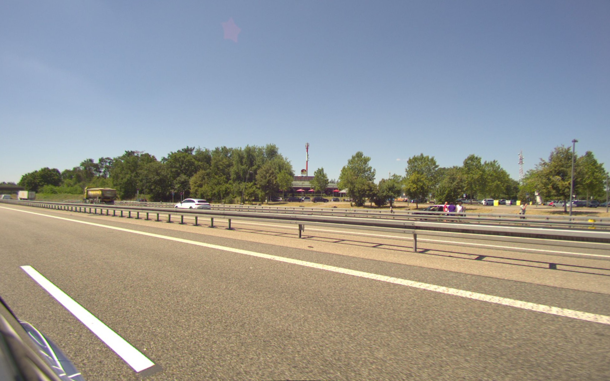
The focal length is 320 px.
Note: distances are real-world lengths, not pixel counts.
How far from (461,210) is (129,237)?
25028mm

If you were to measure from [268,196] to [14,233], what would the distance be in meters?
50.9

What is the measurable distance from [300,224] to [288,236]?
4.79ft

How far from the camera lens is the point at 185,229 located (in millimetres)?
13781

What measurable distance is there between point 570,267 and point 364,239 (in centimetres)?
555

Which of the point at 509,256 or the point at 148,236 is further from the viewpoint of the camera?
the point at 148,236

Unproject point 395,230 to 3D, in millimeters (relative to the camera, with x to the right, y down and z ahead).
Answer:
(2413, 1009, 8060)

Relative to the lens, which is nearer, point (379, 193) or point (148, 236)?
point (148, 236)

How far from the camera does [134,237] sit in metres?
11.4

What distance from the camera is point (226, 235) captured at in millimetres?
11799

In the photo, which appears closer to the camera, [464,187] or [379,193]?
[464,187]

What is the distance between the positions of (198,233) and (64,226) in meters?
8.28

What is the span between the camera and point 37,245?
31.1 feet

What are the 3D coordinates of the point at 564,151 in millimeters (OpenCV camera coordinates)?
(28421, -3939, 34119)

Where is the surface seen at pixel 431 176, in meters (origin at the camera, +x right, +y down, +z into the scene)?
(28.26, -2.72, 68.46)

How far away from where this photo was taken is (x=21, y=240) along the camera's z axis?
1069 cm

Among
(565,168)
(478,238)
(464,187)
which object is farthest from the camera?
(464,187)

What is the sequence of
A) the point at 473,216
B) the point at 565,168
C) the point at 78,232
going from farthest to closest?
1. the point at 565,168
2. the point at 473,216
3. the point at 78,232

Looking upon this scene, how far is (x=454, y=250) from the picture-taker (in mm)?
8492

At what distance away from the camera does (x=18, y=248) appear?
29.8ft

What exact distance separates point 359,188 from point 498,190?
49476 mm

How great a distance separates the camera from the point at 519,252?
8414mm

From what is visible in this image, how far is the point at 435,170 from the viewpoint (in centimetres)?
6667
